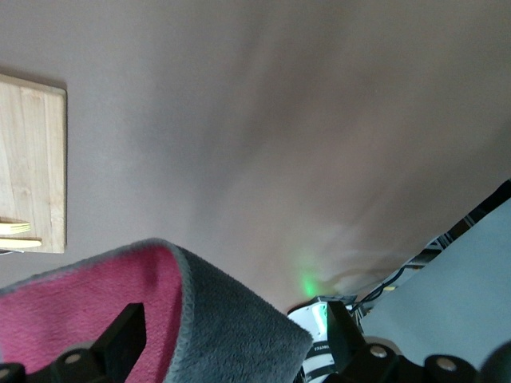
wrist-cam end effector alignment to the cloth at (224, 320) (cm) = left: 0.6 / down: 0.7
